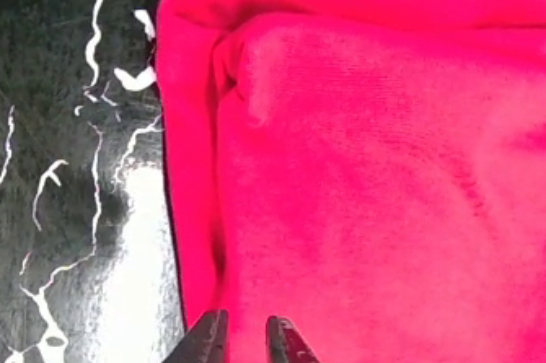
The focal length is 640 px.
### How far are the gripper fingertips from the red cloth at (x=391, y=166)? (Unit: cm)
13.3 cm

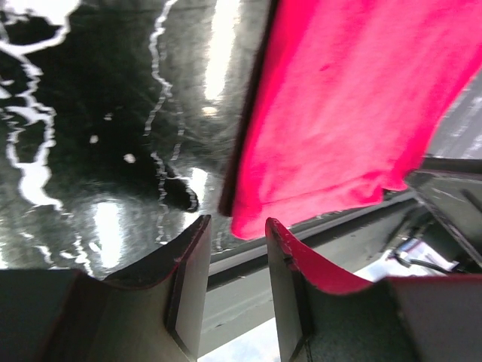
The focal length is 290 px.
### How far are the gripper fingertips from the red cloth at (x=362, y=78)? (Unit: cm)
9.4 cm

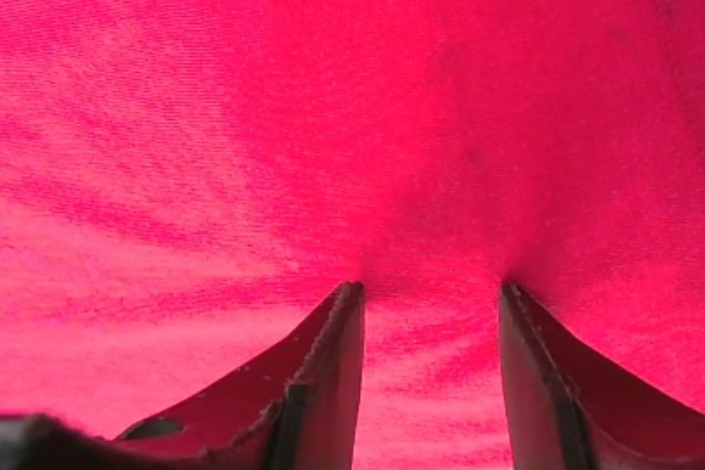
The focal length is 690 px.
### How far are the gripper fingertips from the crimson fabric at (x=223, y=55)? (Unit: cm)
6.6 cm

